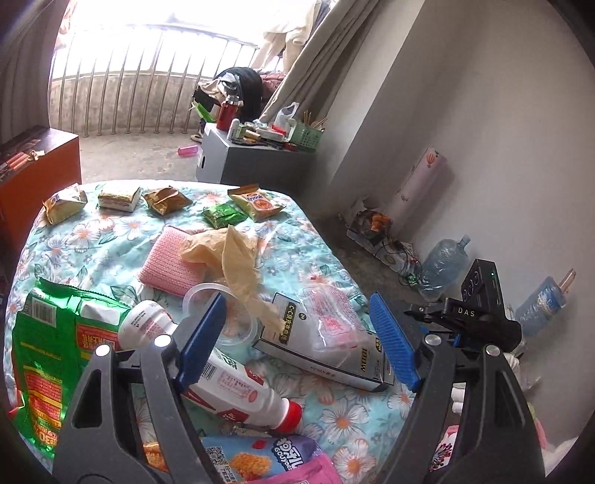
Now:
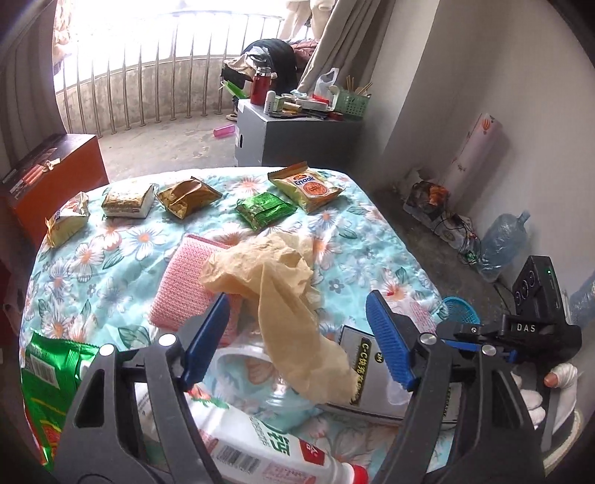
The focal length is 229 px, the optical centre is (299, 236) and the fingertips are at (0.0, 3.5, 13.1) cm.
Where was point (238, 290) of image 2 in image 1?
[205, 259]
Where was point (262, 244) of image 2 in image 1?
[223, 231]
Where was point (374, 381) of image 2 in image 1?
[299, 331]
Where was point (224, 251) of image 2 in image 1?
[198, 234]
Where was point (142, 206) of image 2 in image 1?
[132, 202]
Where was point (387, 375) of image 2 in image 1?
[310, 330]
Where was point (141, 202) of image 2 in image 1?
[131, 199]
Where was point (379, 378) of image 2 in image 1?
[303, 329]
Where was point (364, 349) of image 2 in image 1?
[291, 309]
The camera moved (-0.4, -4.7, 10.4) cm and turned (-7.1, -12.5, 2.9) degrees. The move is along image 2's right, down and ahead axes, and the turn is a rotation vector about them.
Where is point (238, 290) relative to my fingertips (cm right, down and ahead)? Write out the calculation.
In image 1: (205, 259)
Lens distortion: small
With the camera's turn undone = (205, 259) rotated by (7.1, 12.5, -2.9) degrees = (260, 233)
Disparity in y = 233 - 290 = -57 px
Pixels from centre = 233 - 236 = -3 px
Depth = (focal length * move down - pixels from centre * move ahead) / disparity = (229 * (-4.7) - (-3) * 10.4) / (-57) = (-1076.3 - (-31.2)) / (-57) = -1045.1 / (-57) = 18.3 cm
Right of the camera: about -5.1 cm
Down from the camera: about 4.5 cm
Offset = (right, down, depth) - fingertips = (-5.1, 4.5, 18.3) - (0.0, 3.5, 13.1) = (-5.1, 1.0, 5.2) cm
Is that point where the fingertips would close? no
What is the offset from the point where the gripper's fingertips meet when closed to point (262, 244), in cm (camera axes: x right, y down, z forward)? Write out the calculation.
In image 1: (223, 231)
Lens distortion: small
With the camera's turn undone = (223, 231) rotated by (7.1, 12.5, -2.9) degrees = (274, 206)
Disparity in y = 206 - 244 = -38 px
Pixels from centre = 206 - 236 = -30 px
Depth = (focal length * move down - pixels from centre * move ahead) / disparity = (229 * (-4.7) - (-30) * 10.4) / (-38) = (-1076.3 - (-312)) / (-38) = -764.3 / (-38) = 20.1 cm
Right of the camera = (x - centre x) * depth / focal length = (262 - 299) * 20.1 / 229 = -3.2 cm
Down from the camera = (y - centre y) * depth / focal length = (244 - 236) * 20.1 / 229 = 0.7 cm
Offset = (right, down, depth) - fingertips = (-3.2, 0.7, 20.1) - (0.0, 3.5, 13.1) = (-3.2, -2.8, 7.0) cm
Is that point where the fingertips would close? no
